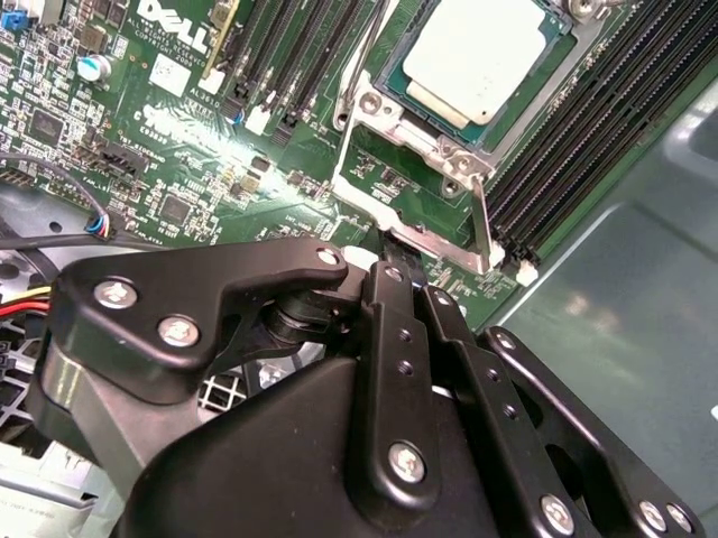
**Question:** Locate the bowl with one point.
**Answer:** There isn't a bowl in this view.

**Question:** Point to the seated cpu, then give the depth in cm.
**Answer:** x=477, y=62, 16 centimeters

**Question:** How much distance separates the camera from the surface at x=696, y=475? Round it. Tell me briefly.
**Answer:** I'd say 12 centimeters.

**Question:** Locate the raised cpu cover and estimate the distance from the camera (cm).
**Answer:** x=396, y=224, 16 centimeters

